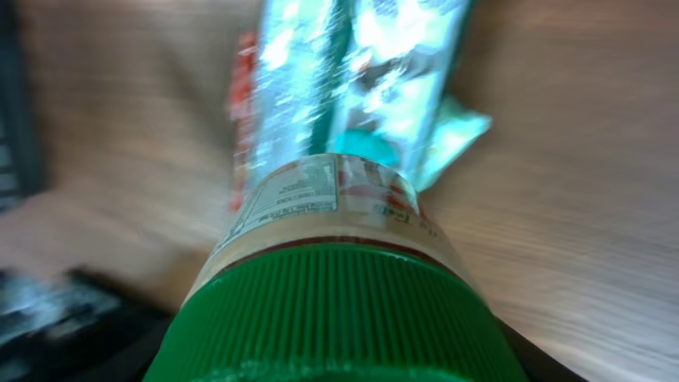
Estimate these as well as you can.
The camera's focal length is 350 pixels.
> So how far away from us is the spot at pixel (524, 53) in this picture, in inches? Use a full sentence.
The estimated depth of the spot at pixel (524, 53) from the camera is 9.1 inches.
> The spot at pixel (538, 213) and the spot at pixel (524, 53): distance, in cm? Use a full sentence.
The segment joining the spot at pixel (538, 213) and the spot at pixel (524, 53) has a length of 11.4 centimeters.
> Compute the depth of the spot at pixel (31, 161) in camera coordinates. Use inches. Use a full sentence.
The spot at pixel (31, 161) lies at roughly 17.9 inches from the camera.
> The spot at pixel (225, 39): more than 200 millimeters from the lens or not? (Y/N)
Y.
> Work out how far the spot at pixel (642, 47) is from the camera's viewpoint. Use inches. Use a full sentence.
From the lens, the spot at pixel (642, 47) is about 8.2 inches away.
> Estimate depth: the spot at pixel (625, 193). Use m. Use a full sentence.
The estimated depth of the spot at pixel (625, 193) from the camera is 0.229 meters.
